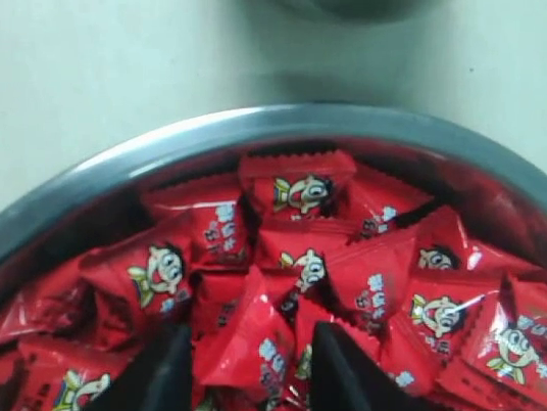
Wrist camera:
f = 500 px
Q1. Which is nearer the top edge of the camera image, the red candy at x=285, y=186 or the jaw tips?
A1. the red candy at x=285, y=186

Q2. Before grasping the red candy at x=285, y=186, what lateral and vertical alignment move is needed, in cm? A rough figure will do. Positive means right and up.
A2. 1, 4

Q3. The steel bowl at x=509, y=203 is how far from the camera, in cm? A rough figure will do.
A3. 14

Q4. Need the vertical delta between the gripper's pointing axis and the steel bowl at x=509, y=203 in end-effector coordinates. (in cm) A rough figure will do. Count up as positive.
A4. 3

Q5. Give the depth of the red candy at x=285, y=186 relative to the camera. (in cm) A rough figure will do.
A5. 13

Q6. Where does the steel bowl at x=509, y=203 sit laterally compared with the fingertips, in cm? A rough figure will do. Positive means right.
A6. 7

